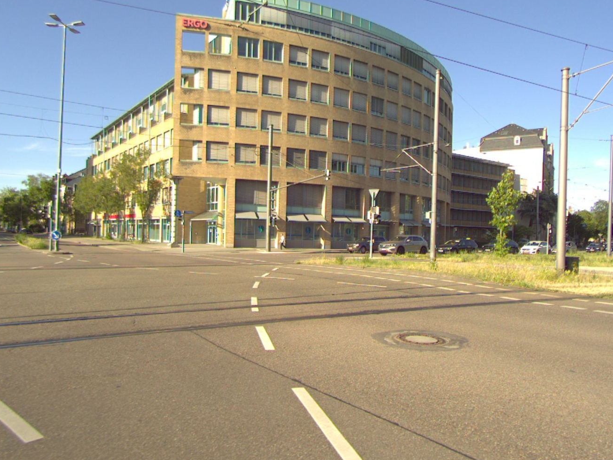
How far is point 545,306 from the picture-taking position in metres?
10.0

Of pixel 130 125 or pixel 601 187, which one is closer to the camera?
pixel 601 187

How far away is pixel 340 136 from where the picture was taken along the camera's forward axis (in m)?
52.2

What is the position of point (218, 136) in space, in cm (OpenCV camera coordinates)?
(-890, -907, 4630)

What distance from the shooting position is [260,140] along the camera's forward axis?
47.6 metres

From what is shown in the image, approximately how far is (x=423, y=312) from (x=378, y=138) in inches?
1933

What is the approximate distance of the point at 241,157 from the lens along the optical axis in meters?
47.3

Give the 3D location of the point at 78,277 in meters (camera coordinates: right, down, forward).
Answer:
(-6.27, 1.26, 12.41)

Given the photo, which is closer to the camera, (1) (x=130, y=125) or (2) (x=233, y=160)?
(2) (x=233, y=160)

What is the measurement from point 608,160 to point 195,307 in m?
48.2

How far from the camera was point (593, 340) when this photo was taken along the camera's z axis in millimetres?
6635

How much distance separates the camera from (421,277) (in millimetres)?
14866

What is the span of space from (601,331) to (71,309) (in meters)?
8.72

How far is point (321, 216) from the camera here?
50.1 m

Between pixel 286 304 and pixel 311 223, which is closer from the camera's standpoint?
pixel 286 304

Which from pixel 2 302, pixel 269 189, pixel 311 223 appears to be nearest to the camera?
pixel 2 302

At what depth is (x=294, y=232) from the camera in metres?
50.3

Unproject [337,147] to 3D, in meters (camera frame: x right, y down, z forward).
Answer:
(3.38, -8.84, 51.74)

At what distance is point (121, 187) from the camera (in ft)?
200

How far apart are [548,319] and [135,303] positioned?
7586 millimetres

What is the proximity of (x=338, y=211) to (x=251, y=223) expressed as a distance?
10543 mm

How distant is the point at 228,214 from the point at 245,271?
3190cm

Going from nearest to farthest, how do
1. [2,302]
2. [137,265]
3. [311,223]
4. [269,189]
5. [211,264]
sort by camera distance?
[2,302] → [137,265] → [211,264] → [269,189] → [311,223]
